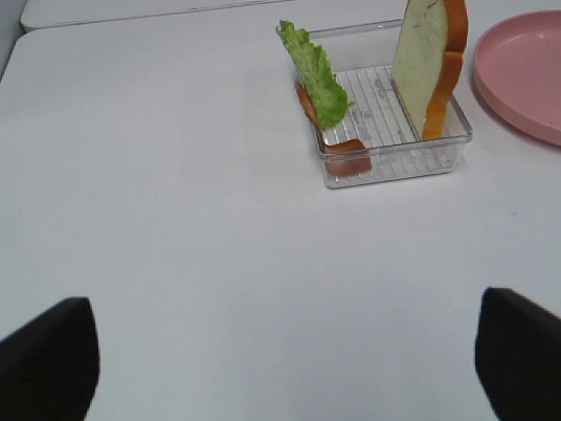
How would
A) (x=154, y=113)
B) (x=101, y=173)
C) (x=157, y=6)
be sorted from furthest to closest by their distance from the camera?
(x=157, y=6) → (x=154, y=113) → (x=101, y=173)

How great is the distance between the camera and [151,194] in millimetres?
481

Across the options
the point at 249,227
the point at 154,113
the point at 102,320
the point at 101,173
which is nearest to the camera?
the point at 102,320

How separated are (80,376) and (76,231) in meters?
0.37

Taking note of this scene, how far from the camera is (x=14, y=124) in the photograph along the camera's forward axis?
55.6cm

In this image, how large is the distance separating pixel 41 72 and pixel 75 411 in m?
0.59

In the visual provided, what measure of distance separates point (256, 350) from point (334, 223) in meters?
0.13

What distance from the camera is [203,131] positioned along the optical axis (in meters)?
0.53

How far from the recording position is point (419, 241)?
1.414 ft

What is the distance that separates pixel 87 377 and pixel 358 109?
18.28 inches

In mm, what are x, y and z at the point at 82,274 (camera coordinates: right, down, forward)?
(-163, 53, 430)

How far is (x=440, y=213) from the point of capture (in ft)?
1.47

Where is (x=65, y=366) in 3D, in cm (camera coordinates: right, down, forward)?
(-4.3, 3.1, 10.5)

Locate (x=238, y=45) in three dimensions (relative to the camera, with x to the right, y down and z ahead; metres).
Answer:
(-0.052, -0.201, 0.626)

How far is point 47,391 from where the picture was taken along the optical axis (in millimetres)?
99

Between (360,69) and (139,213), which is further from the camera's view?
(360,69)

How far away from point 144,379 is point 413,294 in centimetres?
20.7

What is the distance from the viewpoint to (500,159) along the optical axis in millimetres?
483

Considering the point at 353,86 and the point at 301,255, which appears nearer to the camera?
the point at 301,255

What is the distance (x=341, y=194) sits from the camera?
0.47 meters

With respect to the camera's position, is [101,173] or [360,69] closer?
[101,173]

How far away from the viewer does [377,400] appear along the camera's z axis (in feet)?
1.15

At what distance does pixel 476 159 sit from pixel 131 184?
1.070 ft
